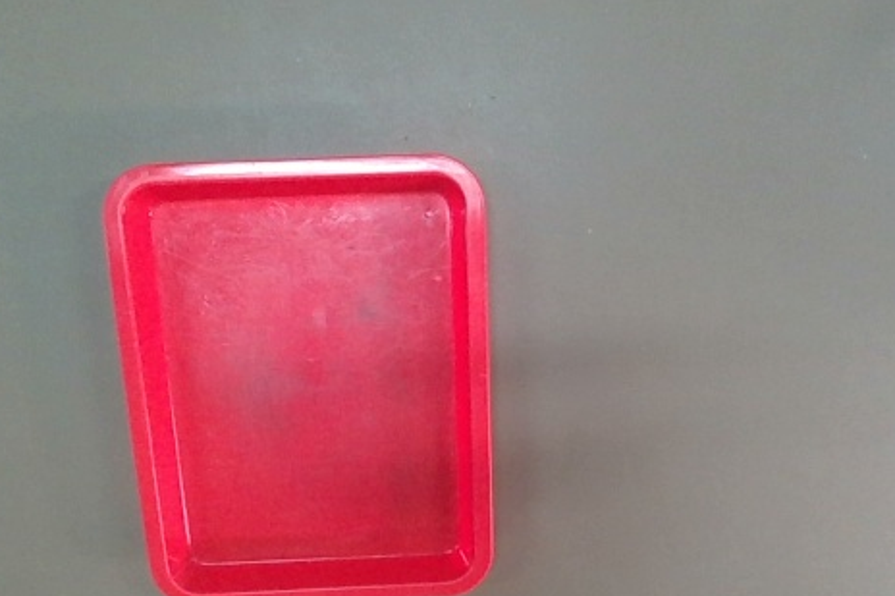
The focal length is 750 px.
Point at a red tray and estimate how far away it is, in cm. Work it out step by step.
Position in the image: (303, 307)
Edge pixels: (128, 388), (486, 375)
Apparent size = sqrt((486 - 128)**2 + (388 - 375)**2) = 358 px
Real size ~ 26.0 cm
Depth = focal length * real size / apparent size = 750 * 26.0 / 358 = 54.5 cm
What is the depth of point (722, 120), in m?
0.540
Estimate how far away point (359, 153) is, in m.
0.536
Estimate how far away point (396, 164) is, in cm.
51.4
